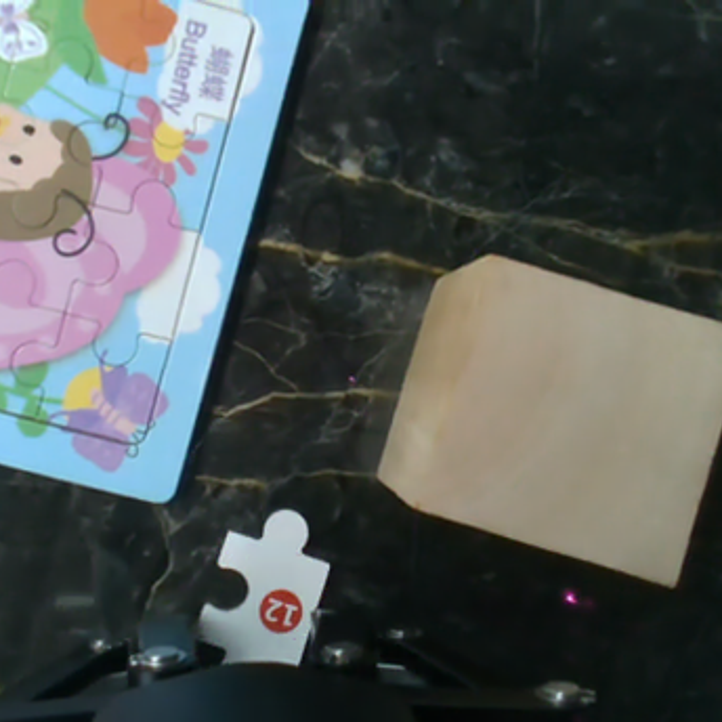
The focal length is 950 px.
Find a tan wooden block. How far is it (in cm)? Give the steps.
Position in the image: (567, 389)
Endpoints: (523, 542), (598, 289)
Size in the image = sqrt((598 - 523)**2 + (542 - 289)**2) = 264 px
Real size ~ 5.7 cm
Depth = focal length * real size / size in the image = 950 * 5.7 / 264 = 20.5 cm
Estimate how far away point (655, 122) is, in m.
0.267
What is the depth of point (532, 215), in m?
0.266
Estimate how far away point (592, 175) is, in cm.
26.6
